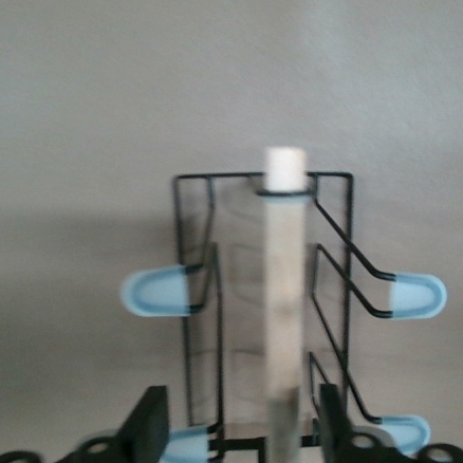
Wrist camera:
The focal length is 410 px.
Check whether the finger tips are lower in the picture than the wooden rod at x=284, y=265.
yes
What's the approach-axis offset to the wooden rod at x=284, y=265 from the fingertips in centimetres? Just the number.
1
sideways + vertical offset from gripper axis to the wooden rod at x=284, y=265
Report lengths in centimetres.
right 2, then up 5
